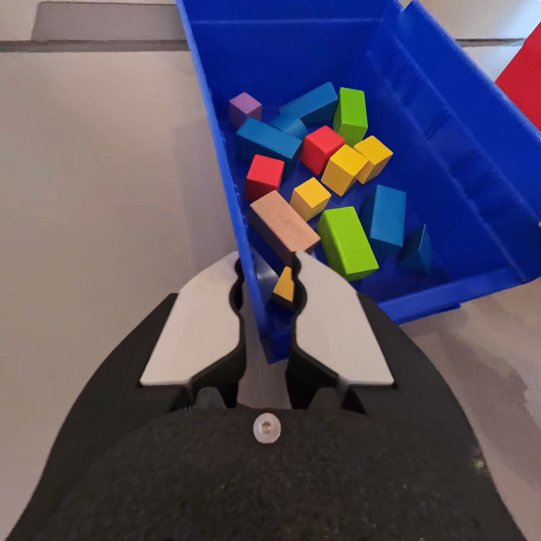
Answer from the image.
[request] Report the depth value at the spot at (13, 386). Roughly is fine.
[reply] 16 cm
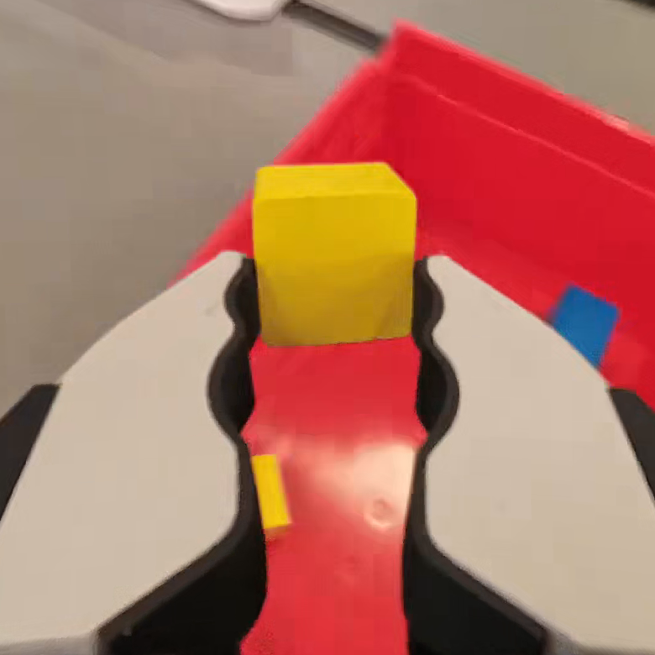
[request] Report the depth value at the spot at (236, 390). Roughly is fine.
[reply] 10 cm
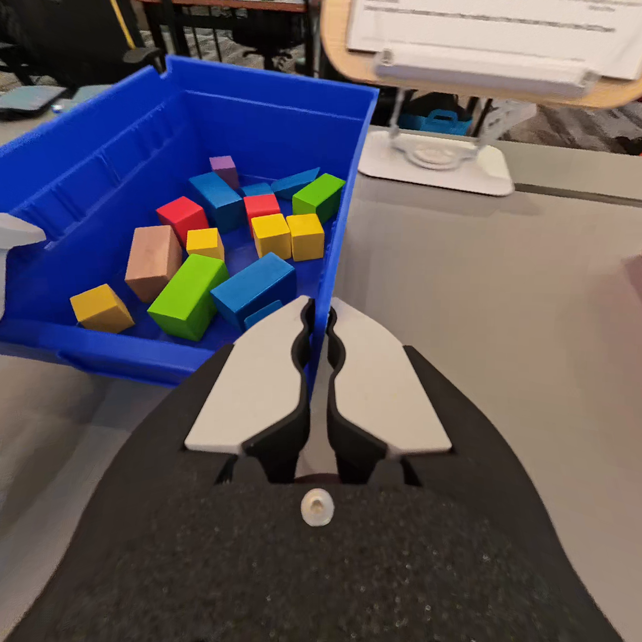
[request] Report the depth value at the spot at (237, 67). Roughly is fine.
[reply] 26 cm
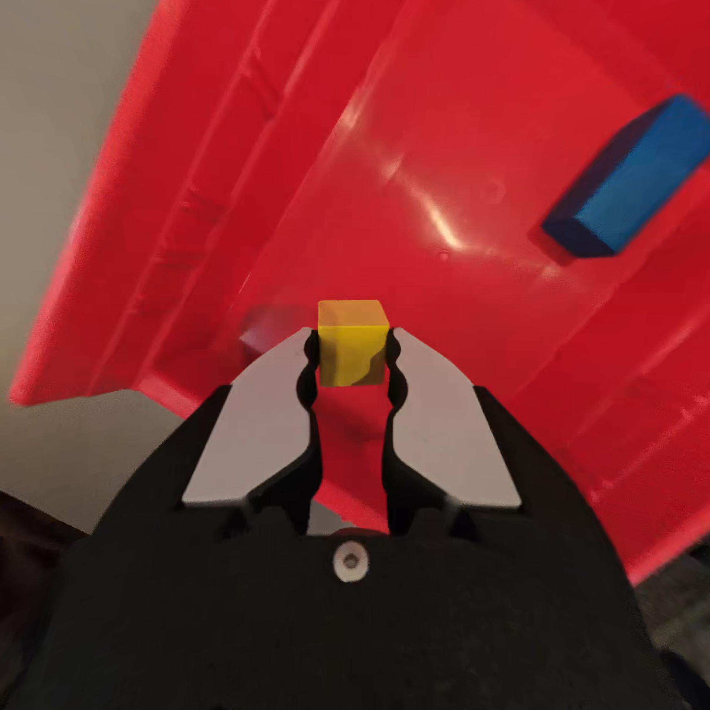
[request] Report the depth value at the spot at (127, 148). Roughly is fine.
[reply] 8 cm
